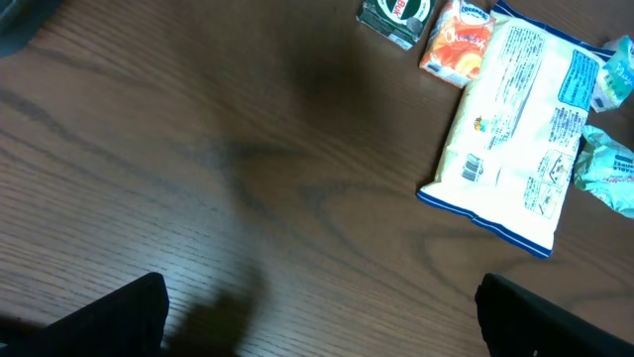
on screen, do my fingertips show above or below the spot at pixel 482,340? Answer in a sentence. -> The fingertips appear above the spot at pixel 482,340 in the shot.
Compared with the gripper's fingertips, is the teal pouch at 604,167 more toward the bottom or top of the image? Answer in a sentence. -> The teal pouch at 604,167 is closer to the top edge than the gripper's fingertips.
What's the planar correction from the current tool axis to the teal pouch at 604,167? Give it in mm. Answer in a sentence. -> In the gripper's frame, pointing the fingers straight at the teal pouch at 604,167 calls for a shift of 294 millimeters to the right and 61 millimeters down.
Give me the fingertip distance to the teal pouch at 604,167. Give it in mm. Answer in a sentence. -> The straight-line distance between the gripper tips and the teal pouch at 604,167 is 378 millimeters.
